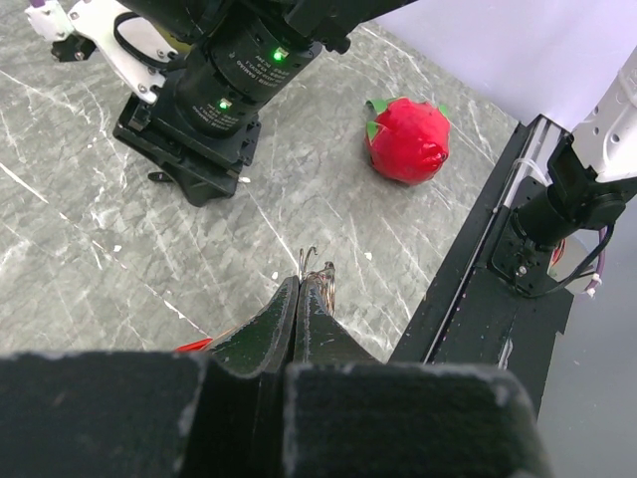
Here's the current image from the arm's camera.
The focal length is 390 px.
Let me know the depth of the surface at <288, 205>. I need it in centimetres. 42.1cm.
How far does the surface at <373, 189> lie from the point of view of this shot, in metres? 0.471m.
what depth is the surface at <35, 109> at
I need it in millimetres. 389mm.
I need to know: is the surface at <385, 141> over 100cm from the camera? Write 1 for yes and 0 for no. 0
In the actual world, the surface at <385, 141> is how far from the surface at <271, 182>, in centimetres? 13.3cm.
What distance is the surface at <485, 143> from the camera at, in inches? 23.3in.
